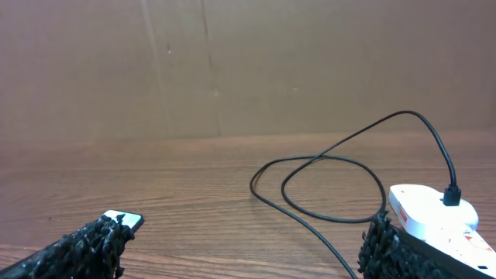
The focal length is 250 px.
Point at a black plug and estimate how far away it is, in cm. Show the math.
Position in the image: (452, 198)
Edge pixels: (450, 205), (454, 186)
Span in the image = √((454 − 450)² + (205 − 186)²) = 19 px
Physical span ≈ 2.2 cm
Distance = focal length × physical span ÷ span in the image = 250 × 2.2 ÷ 19 = 28.9 cm
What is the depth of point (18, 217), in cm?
44.1
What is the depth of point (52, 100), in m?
0.693
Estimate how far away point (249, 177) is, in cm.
46.2
